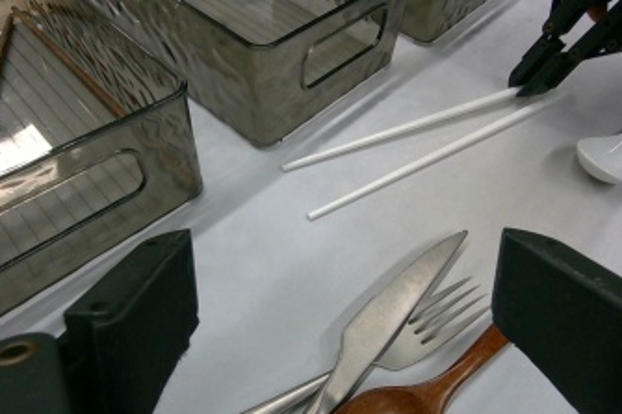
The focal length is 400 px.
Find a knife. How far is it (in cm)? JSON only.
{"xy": [370, 333], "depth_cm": 19.8}
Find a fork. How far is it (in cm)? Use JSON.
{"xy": [433, 327], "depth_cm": 21.0}
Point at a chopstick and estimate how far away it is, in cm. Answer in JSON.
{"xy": [522, 114], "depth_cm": 30.5}
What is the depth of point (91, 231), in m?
0.20
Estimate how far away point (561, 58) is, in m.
0.28
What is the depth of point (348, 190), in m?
0.26
